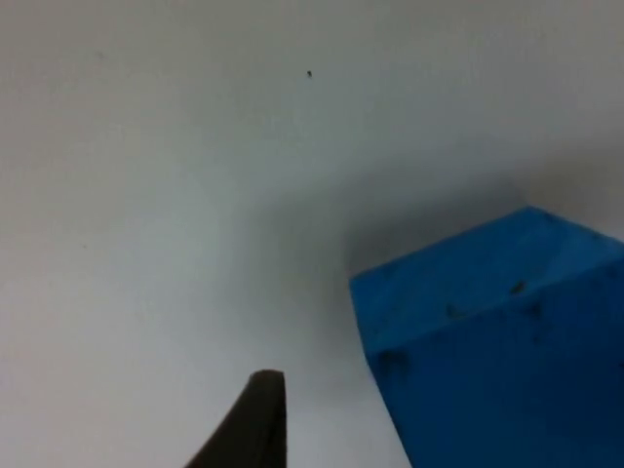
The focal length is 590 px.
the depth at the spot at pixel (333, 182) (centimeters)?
14.7
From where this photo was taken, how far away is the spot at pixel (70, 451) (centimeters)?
16.1
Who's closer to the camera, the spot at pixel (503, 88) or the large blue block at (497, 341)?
large blue block at (497, 341)
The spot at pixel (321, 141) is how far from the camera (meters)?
0.145
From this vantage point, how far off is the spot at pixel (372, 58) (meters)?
0.142
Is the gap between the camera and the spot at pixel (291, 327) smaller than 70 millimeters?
No
